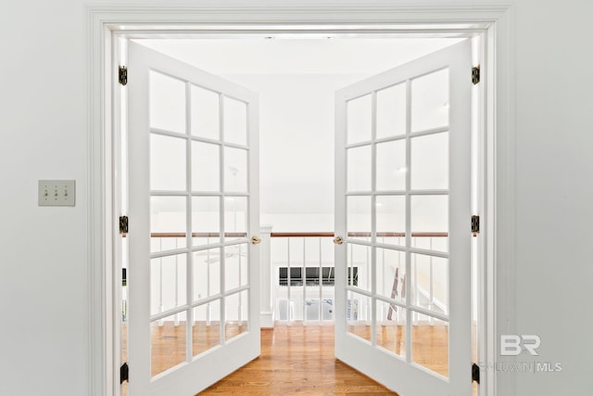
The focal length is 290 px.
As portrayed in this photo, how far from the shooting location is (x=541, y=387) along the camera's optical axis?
1.24 meters

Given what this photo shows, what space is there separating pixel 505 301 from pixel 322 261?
12.0ft

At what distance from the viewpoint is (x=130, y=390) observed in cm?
139

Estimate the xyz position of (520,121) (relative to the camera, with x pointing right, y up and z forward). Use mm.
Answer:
(961, 330, 1227)

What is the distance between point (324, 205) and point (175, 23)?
3.17 meters

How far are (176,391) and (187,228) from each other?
0.88 m

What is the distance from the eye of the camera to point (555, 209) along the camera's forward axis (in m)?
1.22

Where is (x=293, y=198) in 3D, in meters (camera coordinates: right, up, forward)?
(-0.05, 0.00, 4.14)

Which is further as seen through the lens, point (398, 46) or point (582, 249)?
point (398, 46)

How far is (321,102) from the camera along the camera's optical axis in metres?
3.44

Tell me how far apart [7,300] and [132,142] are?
0.86 metres

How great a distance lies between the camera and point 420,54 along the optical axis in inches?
106

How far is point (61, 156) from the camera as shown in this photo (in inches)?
48.6

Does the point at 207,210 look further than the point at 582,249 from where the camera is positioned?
Yes

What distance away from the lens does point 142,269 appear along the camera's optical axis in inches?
56.3

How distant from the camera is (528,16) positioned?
4.02 ft

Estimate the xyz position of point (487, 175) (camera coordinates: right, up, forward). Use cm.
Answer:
(85, 10, 127)

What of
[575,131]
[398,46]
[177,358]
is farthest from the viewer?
[398,46]

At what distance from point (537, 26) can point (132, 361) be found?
2393mm

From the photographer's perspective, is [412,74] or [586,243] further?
[412,74]

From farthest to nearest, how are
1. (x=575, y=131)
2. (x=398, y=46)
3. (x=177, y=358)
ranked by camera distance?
1. (x=398, y=46)
2. (x=177, y=358)
3. (x=575, y=131)

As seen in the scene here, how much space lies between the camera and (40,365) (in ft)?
4.07

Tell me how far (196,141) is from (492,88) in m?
1.51
